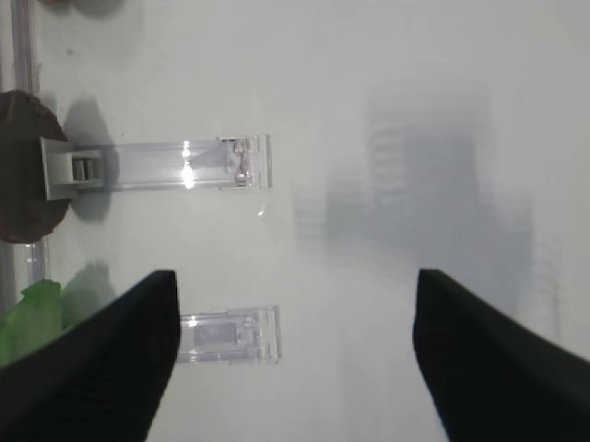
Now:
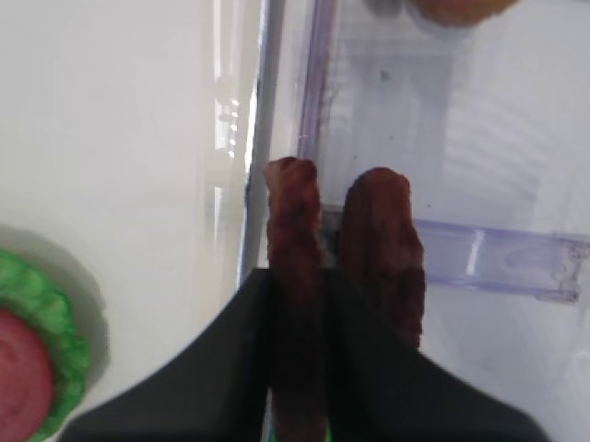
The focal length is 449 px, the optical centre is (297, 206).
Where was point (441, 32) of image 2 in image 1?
[97, 17]
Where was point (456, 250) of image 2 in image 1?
[152, 162]
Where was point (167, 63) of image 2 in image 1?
out of view
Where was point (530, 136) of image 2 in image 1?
[178, 73]
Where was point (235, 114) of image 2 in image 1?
out of view
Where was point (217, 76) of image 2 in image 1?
out of view
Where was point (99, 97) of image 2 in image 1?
out of view
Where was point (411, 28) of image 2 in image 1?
[78, 18]
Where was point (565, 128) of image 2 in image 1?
[200, 63]
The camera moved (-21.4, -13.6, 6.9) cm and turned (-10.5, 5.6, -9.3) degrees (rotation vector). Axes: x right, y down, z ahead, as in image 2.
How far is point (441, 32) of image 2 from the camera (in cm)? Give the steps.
Same point in image 1: (97, 17)
Lens distortion: small
Without the rotation = (97, 17) rotated by (10.5, -5.6, 9.3) degrees = (62, -143)
Shift in x = 62 − 441 = -379 px
Pixels from centre = 62 − 297 = -235 px
Depth = (focal length × move right − pixels from centre × move ahead) / shift = (449 × (-21.4) − (-235) × 6.9) / (-379) = (-9608.6 − (-1621.5)) / (-379) = -7987.1 / (-379) = 21.1 cm
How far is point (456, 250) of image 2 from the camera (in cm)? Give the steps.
Same point in image 1: (152, 162)
Lens distortion: small
Without the rotation = (152, 162) rotated by (10.5, -5.6, 9.3) degrees = (111, 44)
Shift in x = 111 − 456 = -345 px
Pixels from centre = 111 − 297 = -186 px
Depth = (focal length × move right − pixels from centre × move ahead) / shift = (449 × (-21.4) − (-186) × 6.9) / (-345) = (-9608.6 − (-1283.4)) / (-345) = -8325.2 / (-345) = 24.1 cm
